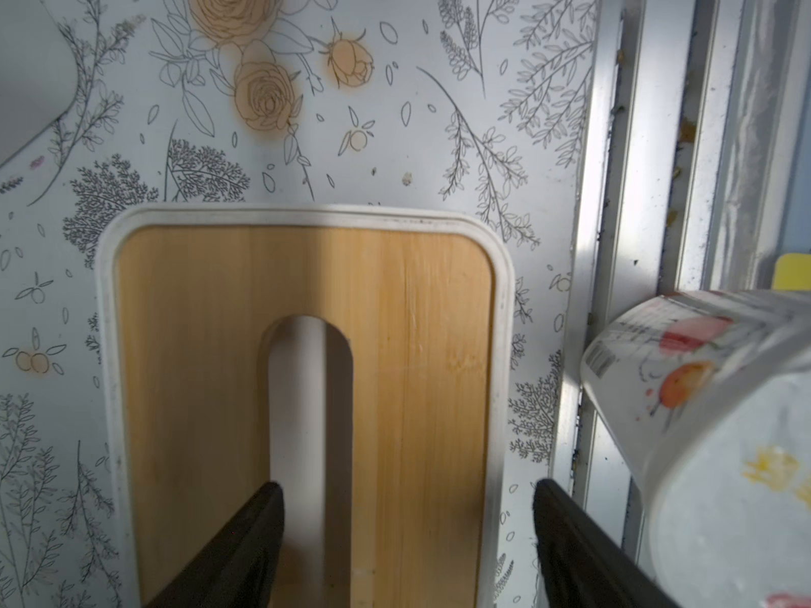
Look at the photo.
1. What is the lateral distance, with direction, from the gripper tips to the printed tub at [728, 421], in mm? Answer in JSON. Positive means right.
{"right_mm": 63}
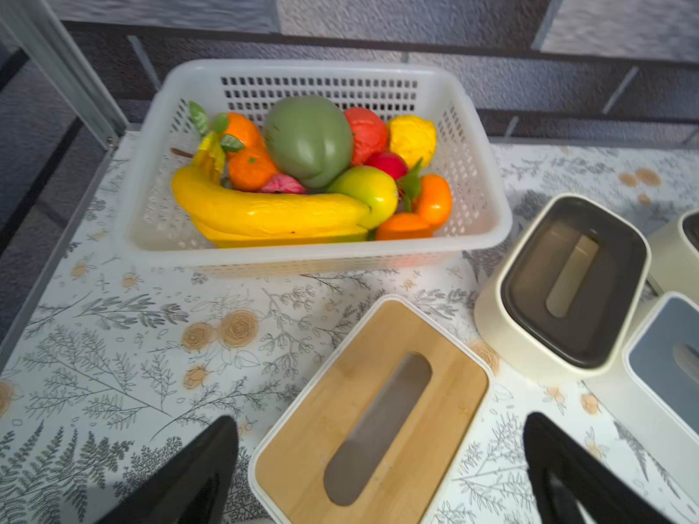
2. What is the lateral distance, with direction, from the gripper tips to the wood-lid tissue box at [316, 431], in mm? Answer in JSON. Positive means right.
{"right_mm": -46}
